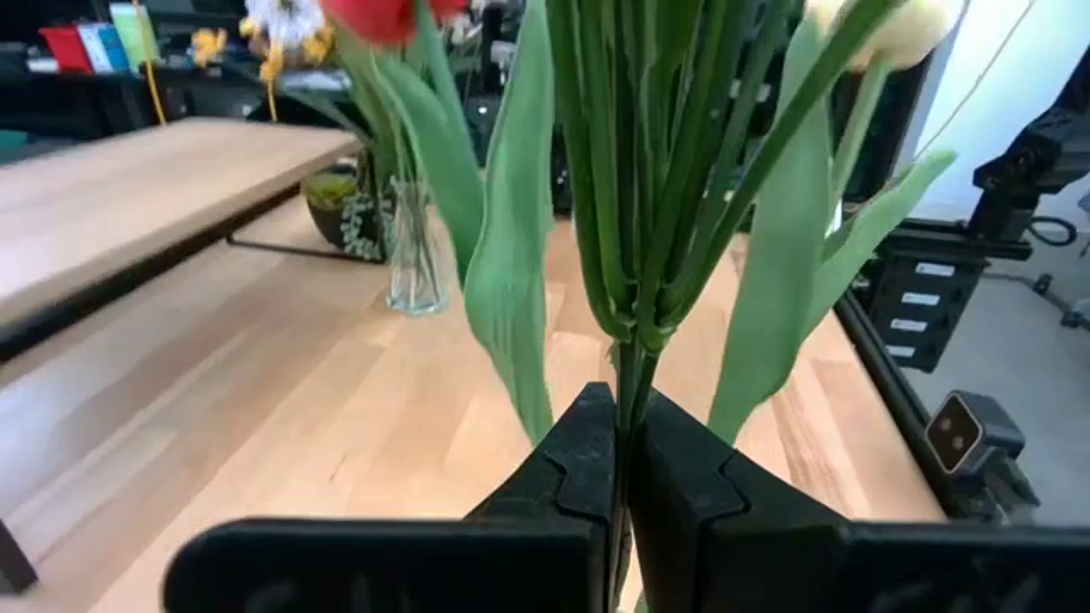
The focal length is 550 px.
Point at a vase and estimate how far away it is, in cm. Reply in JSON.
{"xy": [418, 297], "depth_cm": 53.8}
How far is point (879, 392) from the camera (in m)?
0.473
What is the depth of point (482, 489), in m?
0.358
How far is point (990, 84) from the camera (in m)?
2.598
